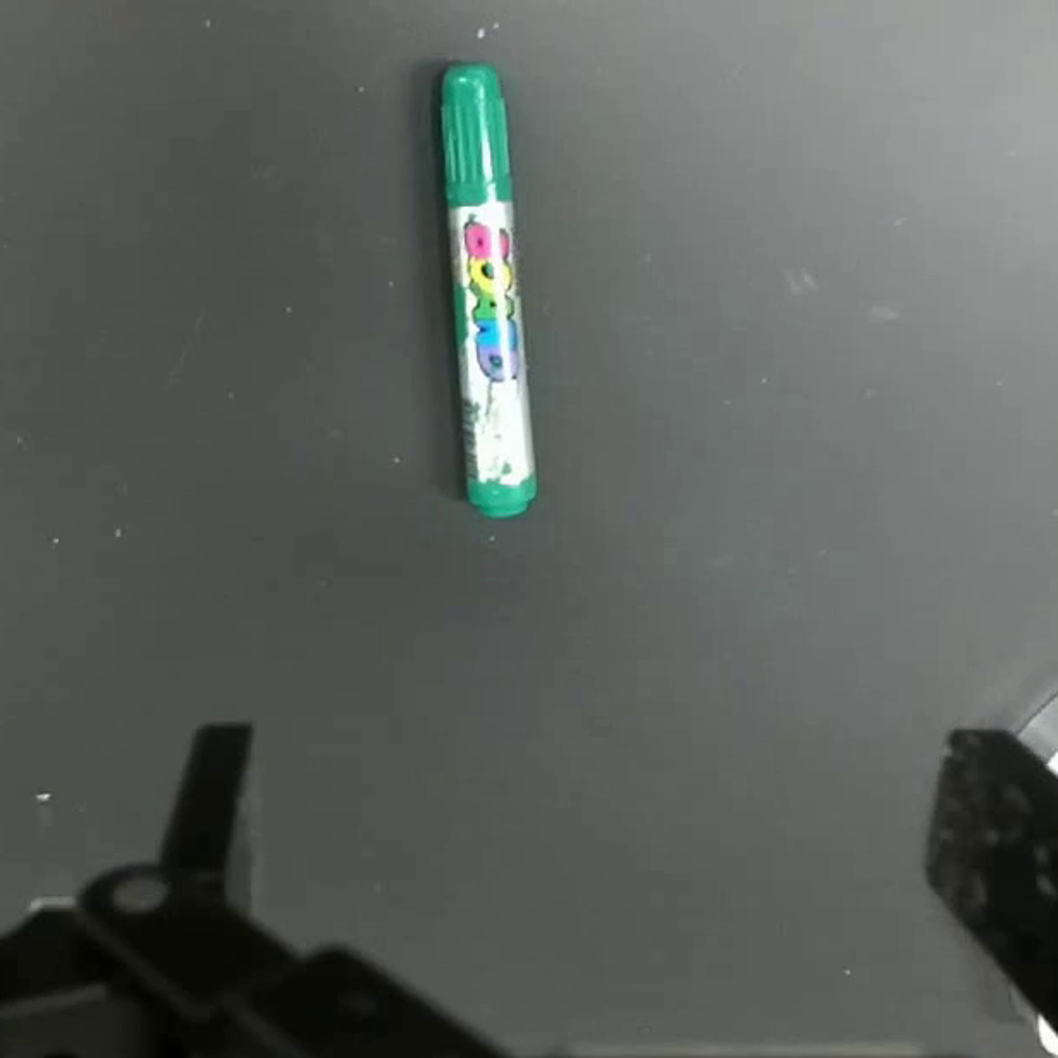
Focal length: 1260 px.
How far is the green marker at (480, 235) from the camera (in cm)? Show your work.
Physical size ~ 11.9 cm
Edges: (466, 63), (504, 518)
Apparent size = sqrt((504 - 466)**2 + (518 - 63)**2) = 457 px
Distance from the camera = focal length * physical size / apparent size = 1260 * 11.9 / 457 = 32.8 cm
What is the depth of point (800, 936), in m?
0.46
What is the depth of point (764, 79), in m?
0.34
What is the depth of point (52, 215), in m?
0.34
